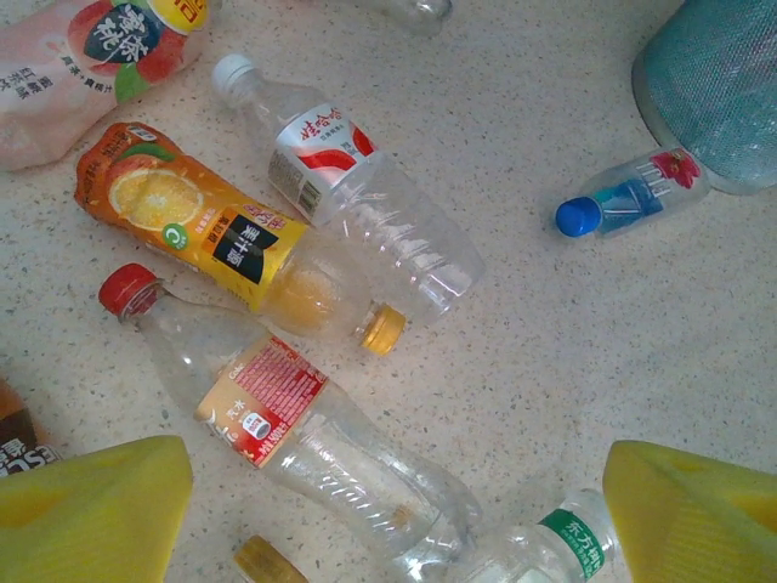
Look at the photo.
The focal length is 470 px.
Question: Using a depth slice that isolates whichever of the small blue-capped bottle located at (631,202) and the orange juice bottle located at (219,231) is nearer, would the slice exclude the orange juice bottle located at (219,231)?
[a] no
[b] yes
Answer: a

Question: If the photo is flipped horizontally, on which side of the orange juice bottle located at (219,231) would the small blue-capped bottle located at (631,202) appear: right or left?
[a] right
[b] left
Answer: b

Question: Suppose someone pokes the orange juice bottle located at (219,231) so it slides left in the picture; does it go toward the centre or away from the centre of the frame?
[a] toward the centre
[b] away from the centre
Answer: b

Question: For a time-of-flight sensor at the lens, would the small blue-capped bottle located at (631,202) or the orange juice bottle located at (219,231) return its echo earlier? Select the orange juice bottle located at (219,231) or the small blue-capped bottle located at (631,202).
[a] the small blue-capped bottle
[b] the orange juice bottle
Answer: b

